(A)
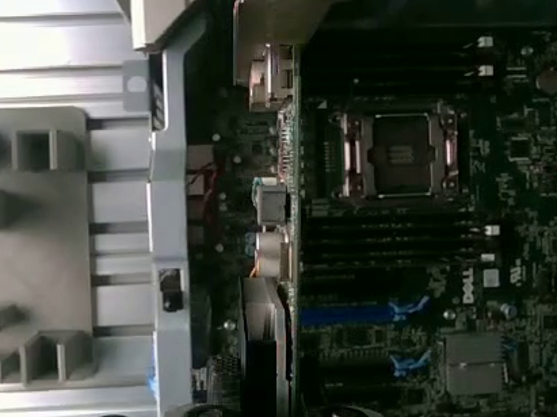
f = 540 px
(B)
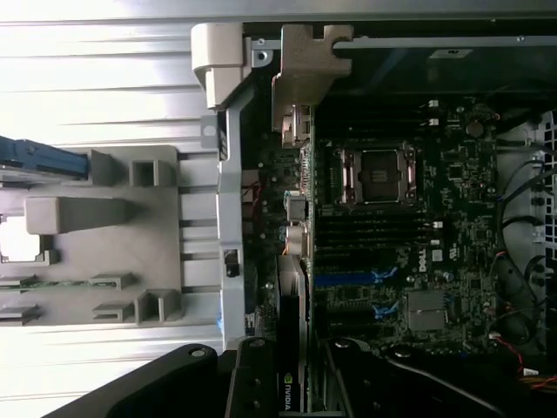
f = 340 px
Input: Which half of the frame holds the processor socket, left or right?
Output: Right
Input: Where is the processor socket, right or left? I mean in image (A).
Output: Right
